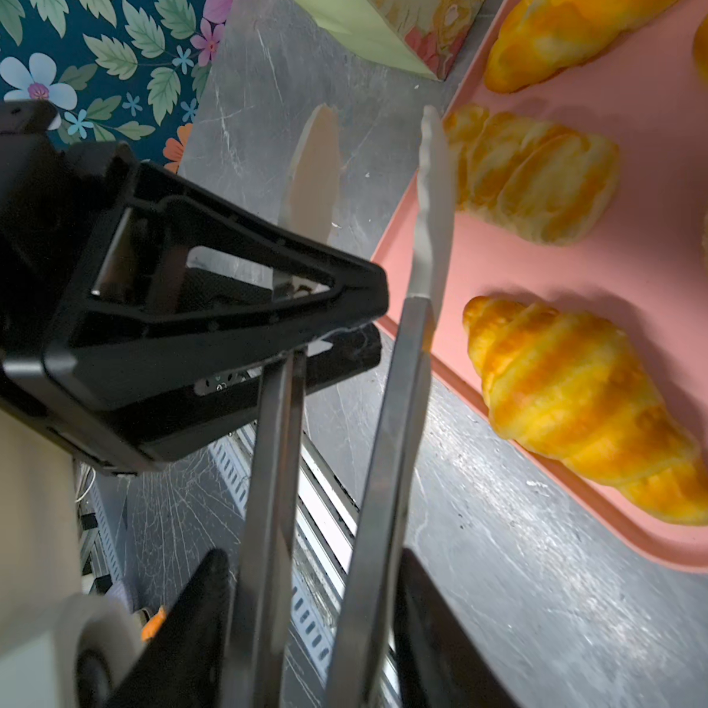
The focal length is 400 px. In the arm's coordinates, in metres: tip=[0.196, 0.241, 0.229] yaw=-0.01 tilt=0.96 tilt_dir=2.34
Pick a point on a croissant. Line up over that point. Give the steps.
Croissant: pixel (584, 405)
Where the gripper would land: (302, 569)
Gap right in the image ≈ 0.029 m
Gap up in the image ≈ 0.036 m
Image right, in the arm's axes = (cos(yaw), sin(yaw)) = (cos(-0.01), sin(-0.01)) = (1.000, -0.010)
Image up, in the arm's axes = (-sin(yaw), cos(yaw)) = (0.010, 1.000)
Move = gap right * image right + gap up * image up = 0.029 * (1.000, -0.010) + 0.036 * (0.010, 1.000) = (0.029, 0.036) m
New position = tip + move = (0.196, 0.241) + (0.029, 0.036) = (0.225, 0.277) m
Distance to move = sqrt(0.029^2 + 0.036^2) = 0.046 m
Lined up already (within 0.02 m)? 0.046 >= 0.02, so no
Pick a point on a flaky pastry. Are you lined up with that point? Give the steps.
Flaky pastry: pixel (528, 174)
Where the gripper would land: (302, 569)
Gap right in the image ≈ 0.015 m
Gap up in the image ≈ 0.154 m
Image right, in the arm's axes = (cos(yaw), sin(yaw)) = (cos(-0.01), sin(-0.01)) = (1.000, -0.010)
Image up, in the arm's axes = (-sin(yaw), cos(yaw)) = (0.010, 1.000)
Move = gap right * image right + gap up * image up = 0.015 * (1.000, -0.010) + 0.154 * (0.010, 1.000) = (0.017, 0.154) m
New position = tip + move = (0.196, 0.241) + (0.017, 0.154) = (0.213, 0.395) m
Distance to move = sqrt(0.017^2 + 0.154^2) = 0.155 m
Lined up (within 0.02 m)? 0.155 >= 0.02, so no
